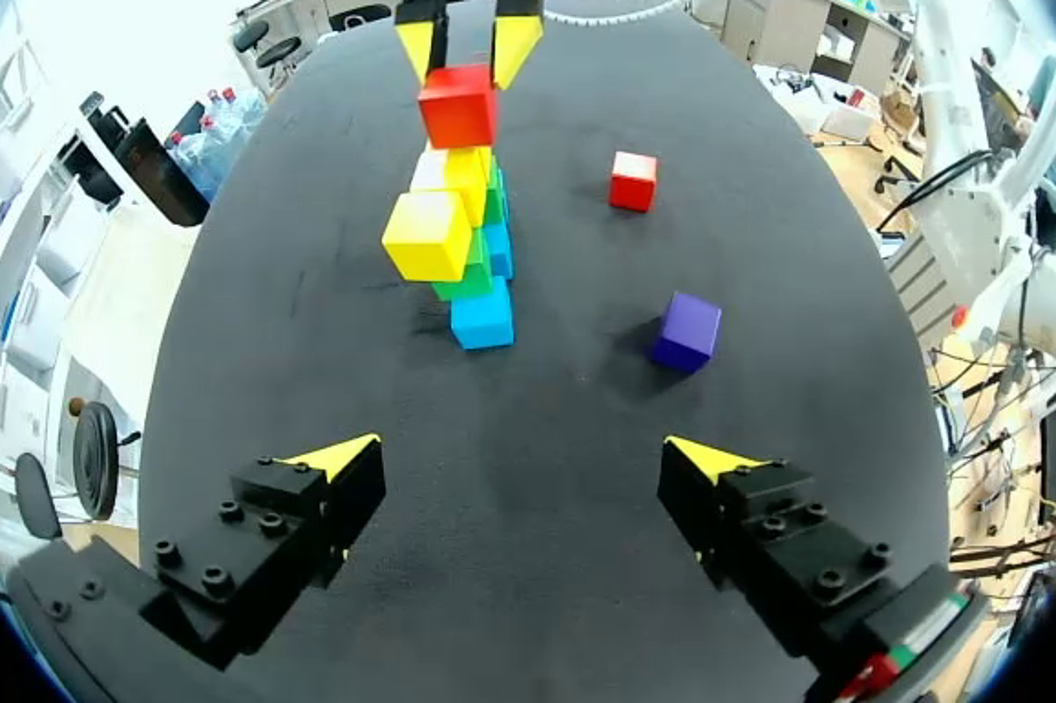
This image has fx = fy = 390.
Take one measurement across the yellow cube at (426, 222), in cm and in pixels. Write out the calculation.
Real size ≈ 4.0 cm
Endpoints: (426, 192), (426, 280)
Apparent size = 280 − 192 = 88 px
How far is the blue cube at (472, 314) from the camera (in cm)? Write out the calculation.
Real size ≈ 3.1 cm
Endpoints: (452, 317), (510, 310)
Apparent size = √((510 − 452)² + (317 − 310)²) = 58 px
Depth = focal length × real size / apparent size = 390 × 3.1 / 58 = 20.8 cm
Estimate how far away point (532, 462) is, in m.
0.193
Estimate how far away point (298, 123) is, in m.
0.395
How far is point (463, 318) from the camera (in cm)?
20.4
